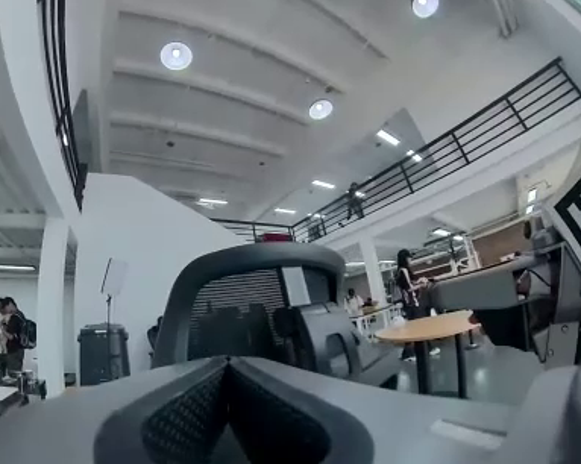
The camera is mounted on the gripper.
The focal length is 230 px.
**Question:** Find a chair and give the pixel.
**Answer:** (252, 296)

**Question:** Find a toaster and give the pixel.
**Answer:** I can't tell, because I don't see any toaster.

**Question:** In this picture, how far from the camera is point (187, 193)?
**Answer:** About 8.39 meters.

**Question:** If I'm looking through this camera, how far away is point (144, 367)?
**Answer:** About 2.52 meters.

